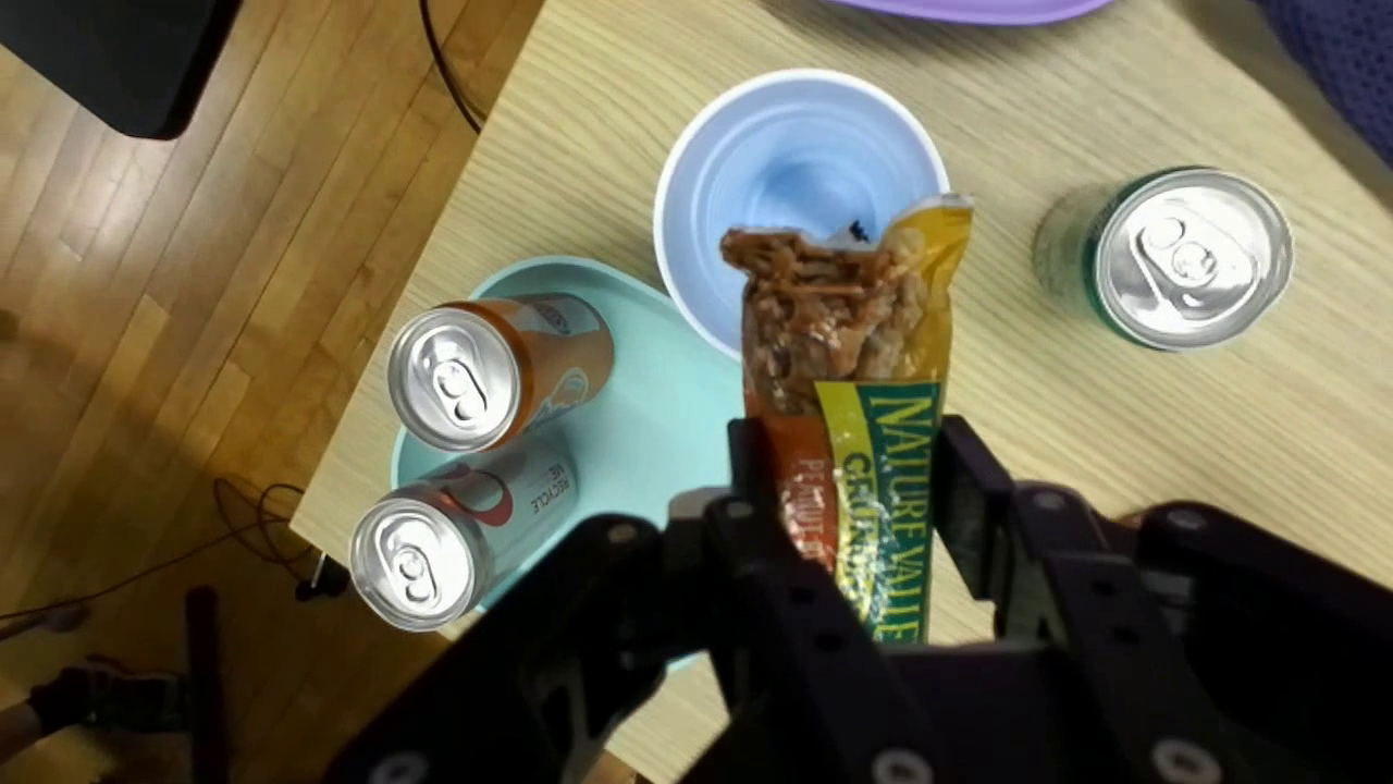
If the photo is trimmed a little at a time from the top, which of the orange can at (501, 360) or the blue cup at (805, 154) gets cut off first?
The blue cup
Two claims: the orange can at (501, 360) is to the left of the blue cup at (805, 154), or the orange can at (501, 360) is to the right of the blue cup at (805, 154), from the camera's view. Which direction appears in the true claim: left or right?
Left
If you listed the objects in the order a Hebrew reader scans a line, which comes last, the silver can at (1162, 248) or the blue cup at (805, 154)?
The blue cup
The silver can at (1162, 248) sits toward which compass direction, east or west, if this photo was taken with the camera level and looking south?
West
If this photo were flipped upside down, would the blue cup at (805, 154) appear above the orange can at (501, 360)?
No
